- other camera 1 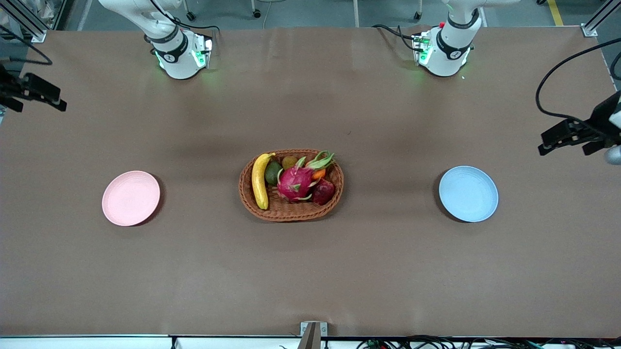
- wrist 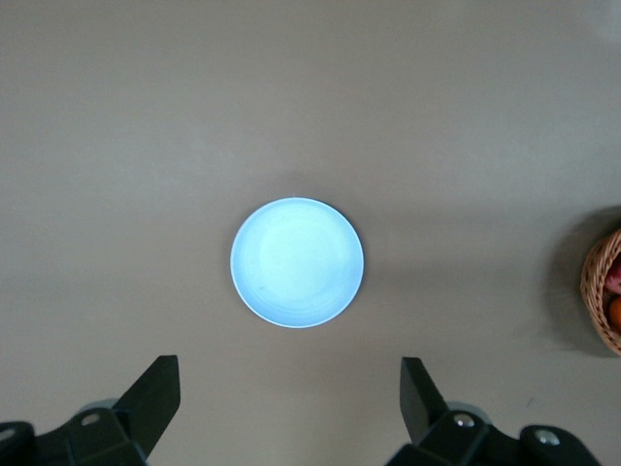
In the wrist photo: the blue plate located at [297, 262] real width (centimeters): 20.2
